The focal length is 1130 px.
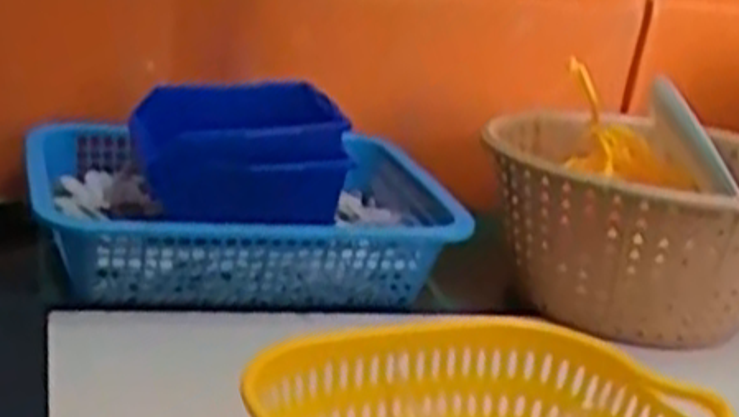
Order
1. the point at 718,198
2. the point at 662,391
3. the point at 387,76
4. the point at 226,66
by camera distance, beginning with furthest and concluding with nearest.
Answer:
the point at 387,76, the point at 226,66, the point at 718,198, the point at 662,391

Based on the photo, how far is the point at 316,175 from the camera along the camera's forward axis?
0.761 meters

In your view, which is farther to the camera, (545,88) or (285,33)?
(545,88)

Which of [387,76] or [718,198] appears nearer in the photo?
[718,198]

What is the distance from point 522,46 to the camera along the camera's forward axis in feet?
3.370

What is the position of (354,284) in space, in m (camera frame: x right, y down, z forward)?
(-0.010, 0.051, 0.761)

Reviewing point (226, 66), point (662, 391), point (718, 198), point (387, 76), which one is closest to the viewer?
point (662, 391)

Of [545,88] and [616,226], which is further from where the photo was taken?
[545,88]

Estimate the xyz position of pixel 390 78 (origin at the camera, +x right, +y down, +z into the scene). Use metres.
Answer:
(0.019, -0.114, 1.000)

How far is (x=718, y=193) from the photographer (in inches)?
28.94

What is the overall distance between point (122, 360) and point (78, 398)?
4.5 cm

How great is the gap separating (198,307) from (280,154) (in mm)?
114

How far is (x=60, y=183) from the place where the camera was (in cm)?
81.8

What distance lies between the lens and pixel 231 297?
73.7 cm

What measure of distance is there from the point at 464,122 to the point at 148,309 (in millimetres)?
429

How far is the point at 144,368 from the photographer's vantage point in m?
0.640

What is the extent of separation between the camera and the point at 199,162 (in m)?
0.738

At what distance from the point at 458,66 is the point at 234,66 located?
22.7 centimetres

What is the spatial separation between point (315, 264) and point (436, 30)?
327 mm

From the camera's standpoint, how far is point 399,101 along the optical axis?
1020mm

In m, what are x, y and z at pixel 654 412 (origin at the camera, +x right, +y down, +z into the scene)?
(0.131, 0.094, 0.528)

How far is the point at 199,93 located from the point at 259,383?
37.7 cm

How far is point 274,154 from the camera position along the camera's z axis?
0.745 m
